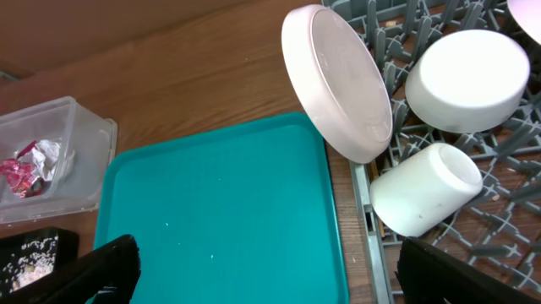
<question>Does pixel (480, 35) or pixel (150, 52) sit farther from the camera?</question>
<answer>Pixel (150, 52)</answer>
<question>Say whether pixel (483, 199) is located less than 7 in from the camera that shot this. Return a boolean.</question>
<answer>False</answer>
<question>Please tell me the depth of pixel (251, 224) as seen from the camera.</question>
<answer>15.8 in</answer>
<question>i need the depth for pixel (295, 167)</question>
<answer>16.1 in</answer>
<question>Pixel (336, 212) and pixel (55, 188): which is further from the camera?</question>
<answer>Pixel (55, 188)</answer>
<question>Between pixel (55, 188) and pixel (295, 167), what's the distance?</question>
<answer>14.6 in</answer>
